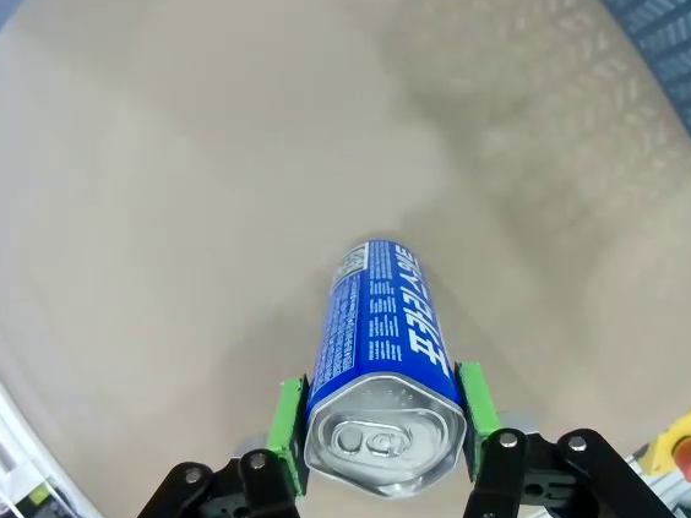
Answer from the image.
the spot at pixel (281, 451) depth value ... 10.6 centimetres.
distance from the spot at pixel (281, 451) to the spot at pixel (452, 332) ... 17.5 centimetres.
estimated depth of the spot at pixel (665, 402) ... 24.6 centimetres.
